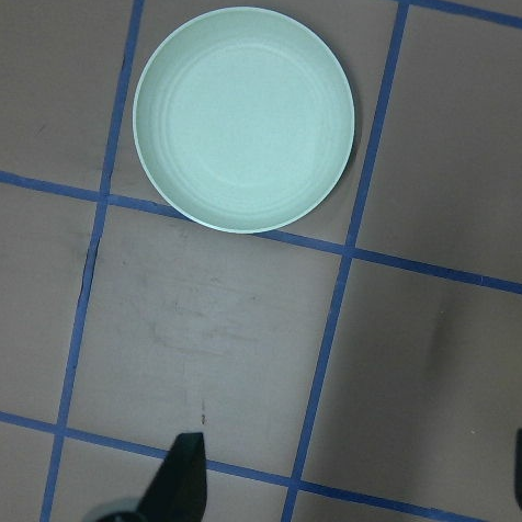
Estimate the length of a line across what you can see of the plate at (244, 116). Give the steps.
True span ≈ 20.2 cm
Opposite edges: (133, 120), (354, 120)
Span in pixels = 354 − 133 = 221 px
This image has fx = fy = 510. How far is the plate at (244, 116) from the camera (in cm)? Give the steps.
Distance from the camera = focal length × true span ÷ span in pixels = 510 × 20.2 ÷ 221 = 46.6 cm
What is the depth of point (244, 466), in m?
0.511
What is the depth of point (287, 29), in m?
0.460
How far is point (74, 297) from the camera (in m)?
0.501
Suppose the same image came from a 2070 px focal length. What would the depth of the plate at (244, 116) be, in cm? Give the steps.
Distance from the camera = focal length × true span ÷ span in pixels = 2070 × 20.2 ÷ 221 = 189.2 cm
